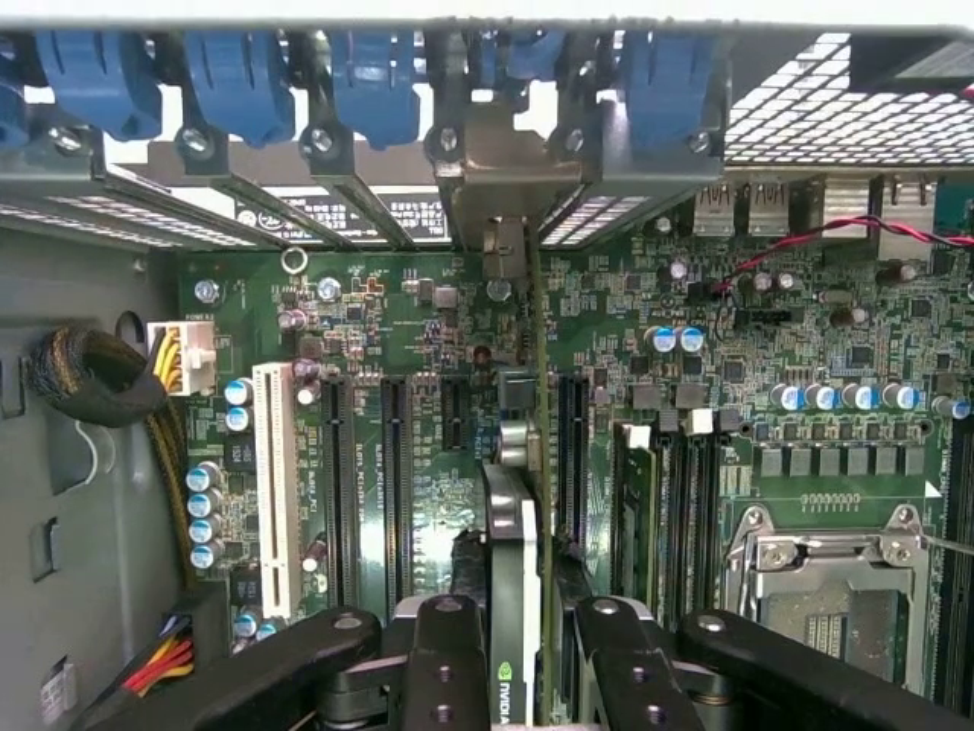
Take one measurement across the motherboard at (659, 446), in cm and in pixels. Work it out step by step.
Actual size ≈ 27.4 cm
Edge pixels: (189, 407), (950, 471)
Size in pixels = sqrt((950 - 189)^2 + (471 - 407)^2) = 764 px
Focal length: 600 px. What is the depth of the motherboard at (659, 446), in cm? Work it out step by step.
Depth = focal length * actual size / size in pixels = 600 * 27.4 / 764 = 21.5 cm
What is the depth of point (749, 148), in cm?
15.5
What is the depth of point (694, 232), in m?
0.192
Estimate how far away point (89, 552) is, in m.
0.169
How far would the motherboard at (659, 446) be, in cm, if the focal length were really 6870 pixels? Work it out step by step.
Depth = focal length * actual size / size in pixels = 6870 * 27.4 / 764 = 246.4 cm
